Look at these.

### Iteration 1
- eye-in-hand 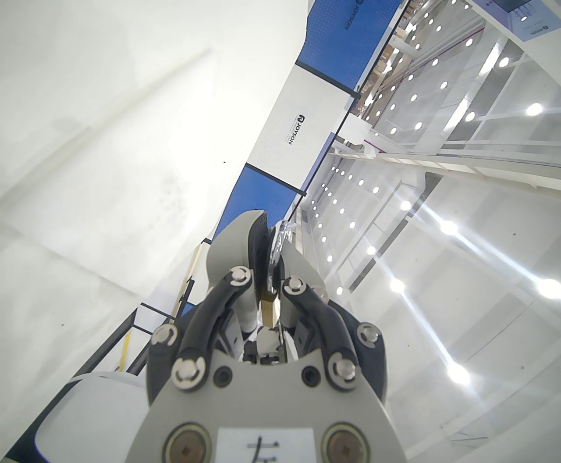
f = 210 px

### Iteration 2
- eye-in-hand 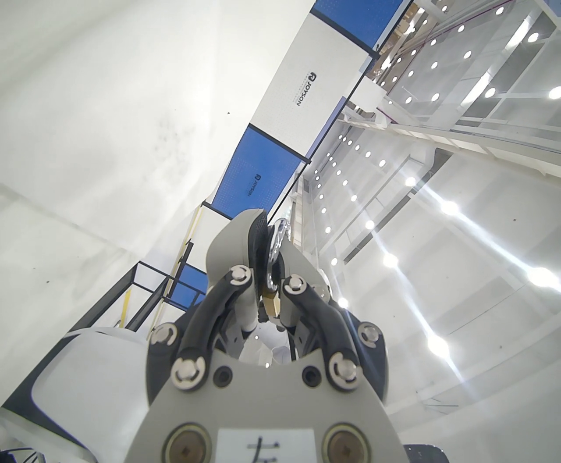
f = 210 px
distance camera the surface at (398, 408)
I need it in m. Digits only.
7.2
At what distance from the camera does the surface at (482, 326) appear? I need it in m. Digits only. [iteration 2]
5.9
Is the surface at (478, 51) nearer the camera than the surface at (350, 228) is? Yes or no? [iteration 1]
yes
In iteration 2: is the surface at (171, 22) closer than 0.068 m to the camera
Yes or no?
no
